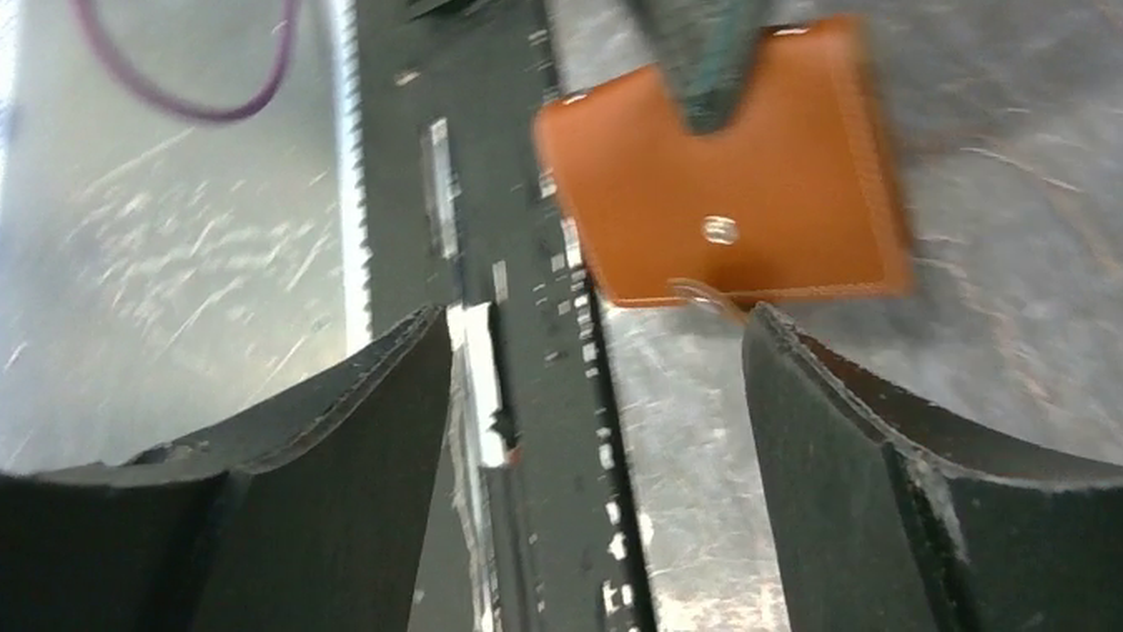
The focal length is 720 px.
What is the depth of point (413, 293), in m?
0.337
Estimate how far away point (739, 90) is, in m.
0.195
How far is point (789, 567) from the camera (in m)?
0.111
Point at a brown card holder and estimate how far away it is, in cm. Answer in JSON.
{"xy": [756, 212], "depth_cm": 20.8}
